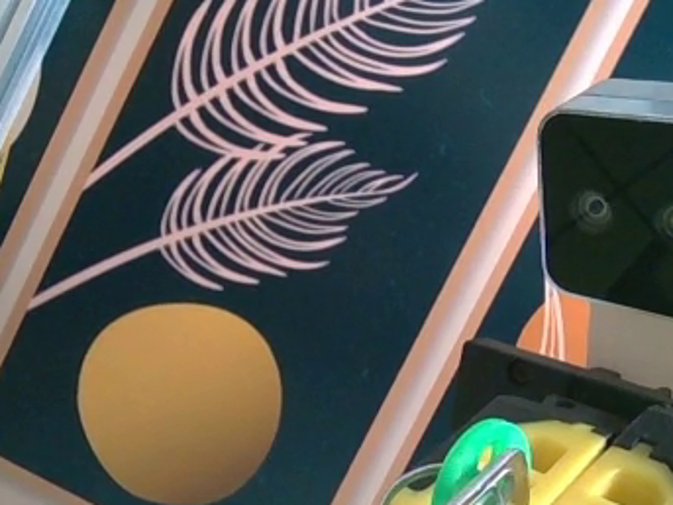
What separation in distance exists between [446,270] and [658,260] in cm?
49.7

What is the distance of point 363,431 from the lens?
652 millimetres

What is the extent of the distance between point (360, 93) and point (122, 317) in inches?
10.86

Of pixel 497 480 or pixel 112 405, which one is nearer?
pixel 497 480

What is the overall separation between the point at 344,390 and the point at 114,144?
283mm

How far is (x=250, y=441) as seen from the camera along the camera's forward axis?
2.180ft

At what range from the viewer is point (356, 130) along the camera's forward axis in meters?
0.657

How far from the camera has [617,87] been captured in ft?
0.514

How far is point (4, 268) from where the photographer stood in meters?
0.692

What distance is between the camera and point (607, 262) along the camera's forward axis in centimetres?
15.8

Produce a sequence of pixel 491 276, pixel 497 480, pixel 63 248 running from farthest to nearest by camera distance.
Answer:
pixel 63 248, pixel 491 276, pixel 497 480

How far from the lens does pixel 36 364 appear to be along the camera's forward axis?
0.688 m

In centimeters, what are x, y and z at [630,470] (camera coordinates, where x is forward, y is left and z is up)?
(13.4, -5.3, -3.9)

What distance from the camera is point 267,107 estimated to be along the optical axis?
666 mm

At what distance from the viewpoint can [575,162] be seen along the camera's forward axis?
6.02 inches

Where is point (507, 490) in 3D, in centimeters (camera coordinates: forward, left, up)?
(11.3, -2.6, -3.6)

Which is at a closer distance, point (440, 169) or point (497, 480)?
point (497, 480)

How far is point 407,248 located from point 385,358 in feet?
0.309

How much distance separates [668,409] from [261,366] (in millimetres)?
532

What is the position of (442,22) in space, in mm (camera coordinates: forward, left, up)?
(649, -88, 187)

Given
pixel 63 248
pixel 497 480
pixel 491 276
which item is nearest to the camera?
pixel 497 480

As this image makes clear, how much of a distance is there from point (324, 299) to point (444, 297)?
0.330ft
